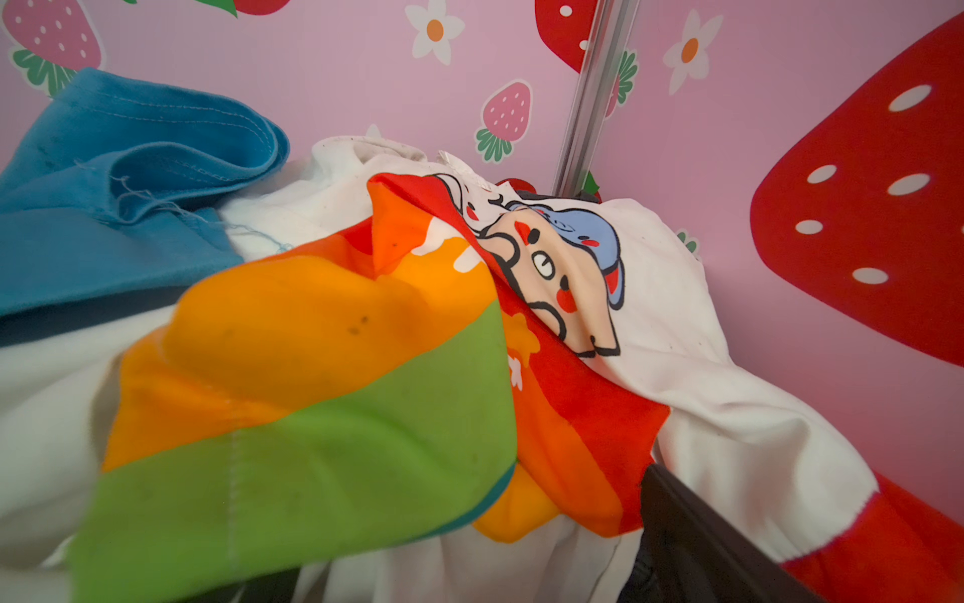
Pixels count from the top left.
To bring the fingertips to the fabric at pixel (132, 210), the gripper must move 0.148m to the left, 0.052m up and 0.087m forward.
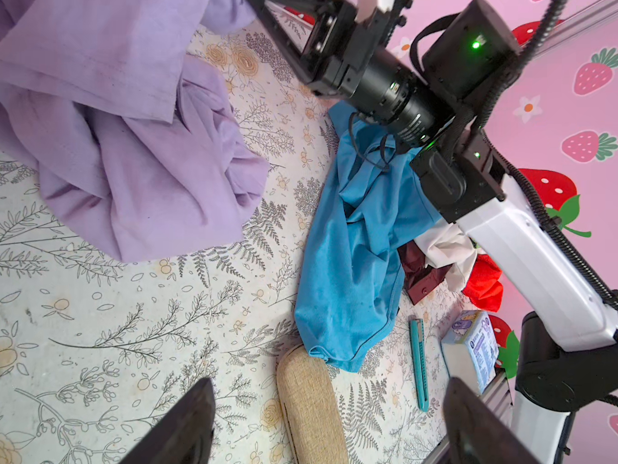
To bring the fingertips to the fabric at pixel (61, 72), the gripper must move 0.158m to the left, 0.078m up and 0.136m forward.
